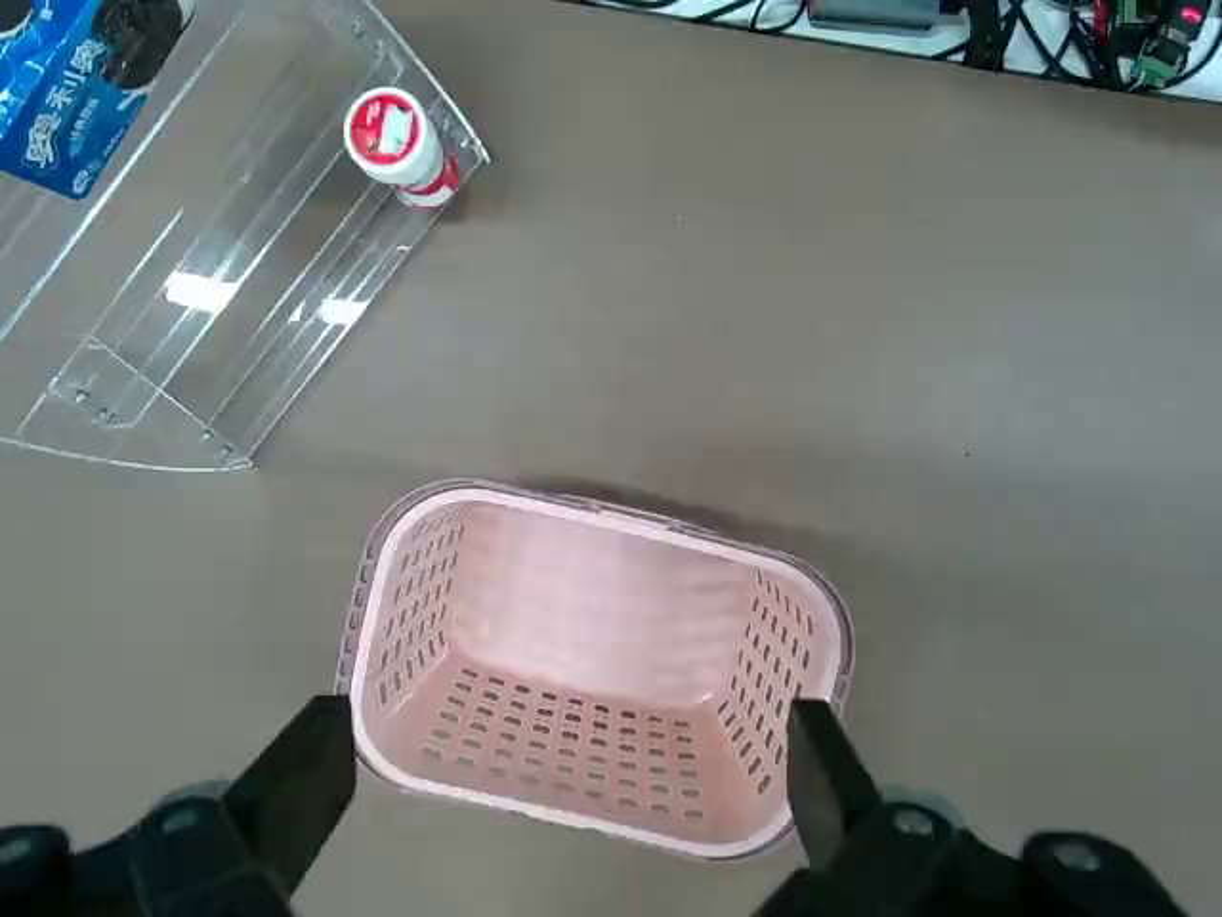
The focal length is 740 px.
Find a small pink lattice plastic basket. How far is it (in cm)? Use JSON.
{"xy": [566, 660], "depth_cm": 61.2}
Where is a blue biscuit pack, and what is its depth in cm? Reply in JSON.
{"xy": [83, 62], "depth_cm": 33.9}
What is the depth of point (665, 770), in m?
0.527
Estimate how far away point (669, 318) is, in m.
0.595
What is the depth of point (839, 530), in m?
0.612
